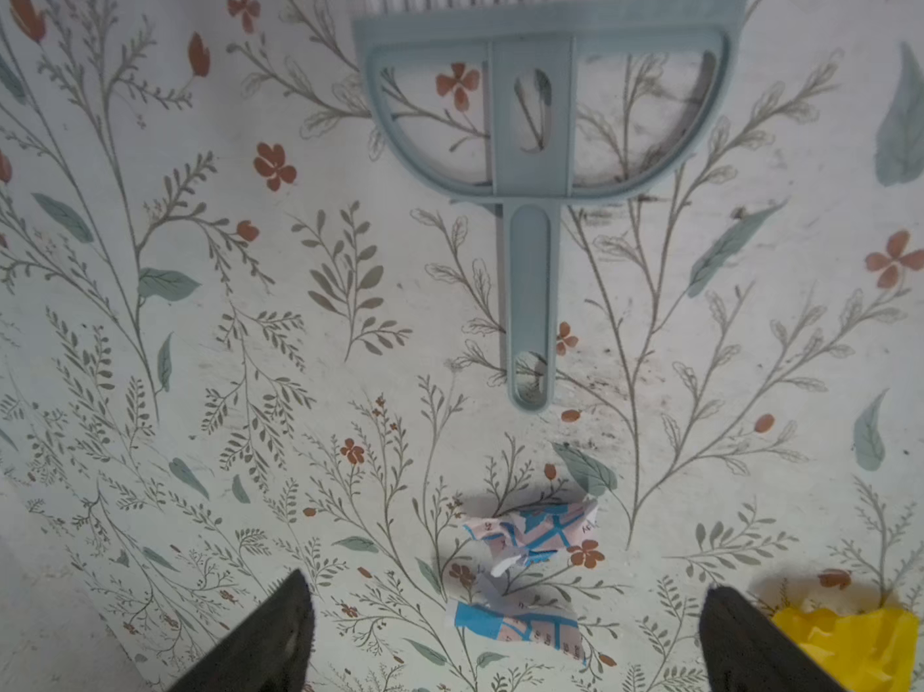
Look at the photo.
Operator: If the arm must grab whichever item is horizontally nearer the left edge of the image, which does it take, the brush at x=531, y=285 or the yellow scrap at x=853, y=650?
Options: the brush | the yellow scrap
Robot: the brush
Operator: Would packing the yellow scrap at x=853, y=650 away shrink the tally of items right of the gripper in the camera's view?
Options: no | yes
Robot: yes
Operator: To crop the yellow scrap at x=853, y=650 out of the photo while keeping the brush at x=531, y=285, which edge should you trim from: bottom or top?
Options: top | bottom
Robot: bottom
